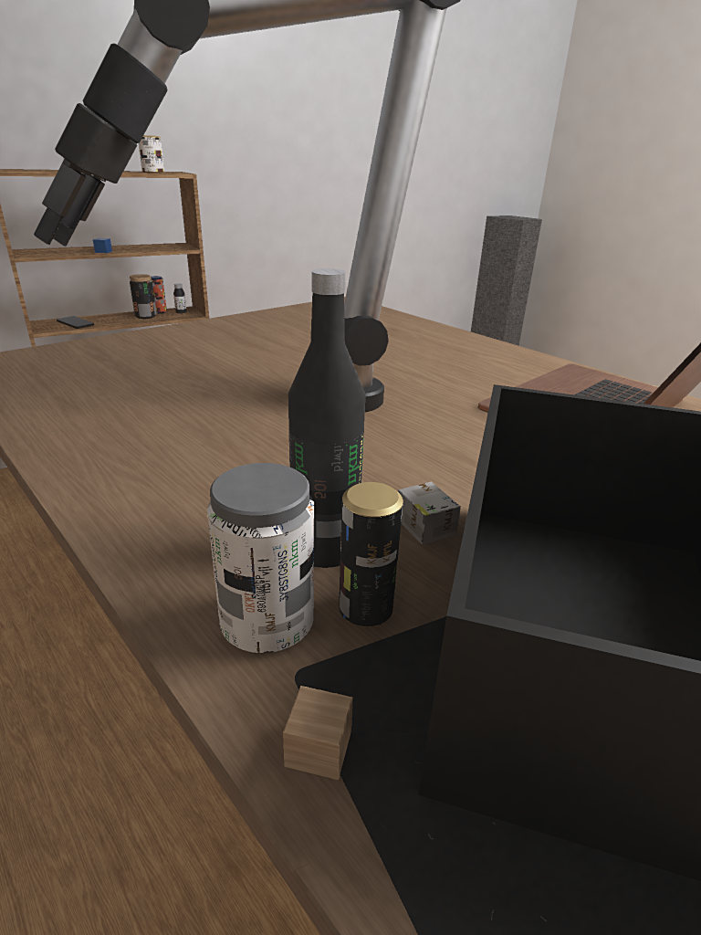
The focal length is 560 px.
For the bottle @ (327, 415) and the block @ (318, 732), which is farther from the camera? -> the bottle
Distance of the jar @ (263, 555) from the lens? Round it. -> approximately 17 in
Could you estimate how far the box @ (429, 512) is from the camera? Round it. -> approximately 25 in
